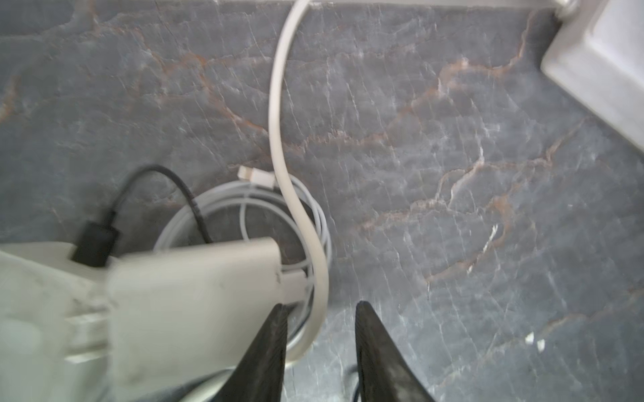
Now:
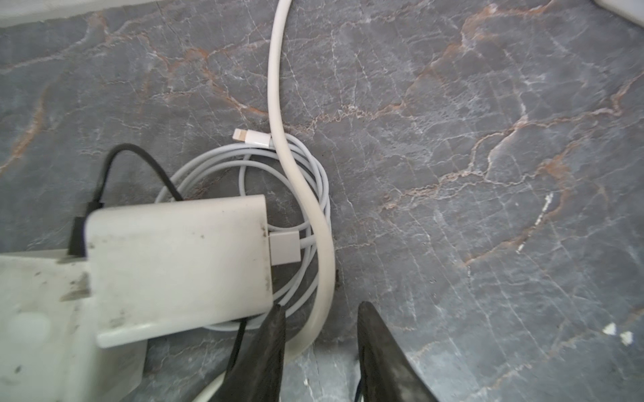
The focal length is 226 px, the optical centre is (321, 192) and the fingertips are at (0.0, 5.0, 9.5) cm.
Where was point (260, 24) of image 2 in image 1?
[260, 40]
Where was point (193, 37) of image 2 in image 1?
[191, 42]
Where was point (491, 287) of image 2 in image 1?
[445, 300]
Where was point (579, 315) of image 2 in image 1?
[509, 326]
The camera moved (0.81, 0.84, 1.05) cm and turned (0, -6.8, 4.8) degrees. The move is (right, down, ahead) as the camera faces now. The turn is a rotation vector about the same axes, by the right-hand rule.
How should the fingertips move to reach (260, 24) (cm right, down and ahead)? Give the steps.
In image 1: (260, 40)
Lens distortion: small
With the camera's turn undone = (260, 40) rotated by (0, 6.8, -4.8) degrees = (276, 49)
Parallax in y = 49 - 24 = 25 px
Pixels from centre = 49 - 192 = -143 px
Depth = (focal length * move down - pixels from centre * move ahead) / parallax = (226 * 0.84 - (-143) * 1.05) / 25 = (189.84 - (-150.15)) / 25 = 339.99 / 25 = 13.6 cm
Right of the camera: about -3.7 cm
Down from the camera: about -9.5 cm
Offset = (right, down, depth) - fingertips = (-3.7, -9.5, 13.6) - (0.0, 5.0, 9.5) = (-3.7, -14.5, 4.1) cm
Would closing now pinch that exact spot? no
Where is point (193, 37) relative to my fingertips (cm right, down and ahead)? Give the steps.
In image 1: (191, 42)
Lens distortion: small
With the camera's turn undone = (191, 42) rotated by (0, 6.8, -4.8) degrees = (213, 61)
Parallax in y = 61 - 37 = 24 px
Pixels from centre = 61 - 192 = -131 px
Depth = (focal length * move down - pixels from centre * move ahead) / parallax = (226 * 0.84 - (-131) * 1.05) / 24 = (189.84 - (-137.55)) / 24 = 327.39 / 24 = 13.6 cm
Right of the camera: about -7.7 cm
Down from the camera: about -8.7 cm
Offset = (right, down, depth) - fingertips = (-7.7, -8.7, 13.6) - (0.0, 5.0, 9.5) = (-7.7, -13.7, 4.1) cm
Would closing now pinch that exact spot? no
